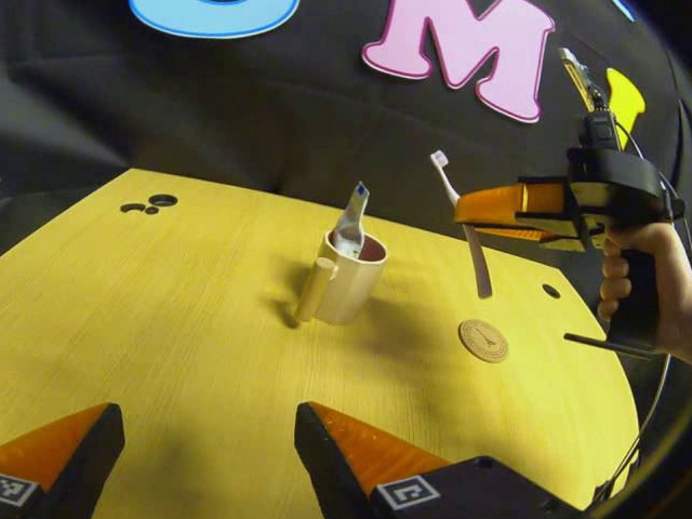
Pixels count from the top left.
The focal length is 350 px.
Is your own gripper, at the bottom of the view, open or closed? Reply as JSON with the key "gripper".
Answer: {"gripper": "open"}
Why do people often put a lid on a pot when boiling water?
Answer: A lid traps heat, so the water boils faster and uses less energy.
Checking: how far is the wooden desktop @ [172, 315] from my camera right now? Tell me briefly.
Answer: 32.2 centimetres from the camera.
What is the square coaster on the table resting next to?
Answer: The coaster is round, not square.
Let me know the depth of pixel [330, 149]. Tell me briefly.
Answer: Depth: 58.4 centimetres.
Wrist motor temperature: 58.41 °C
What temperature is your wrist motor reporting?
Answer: My wrist motor is reporting 58.41 °C.
Compare the toothpaste tube @ [350, 221] with the round brown coaster @ [483, 340]: which one is closer to the camera? Tell me briefly.
Answer: The toothpaste tube, by the look of it.
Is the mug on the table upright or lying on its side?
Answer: Upright
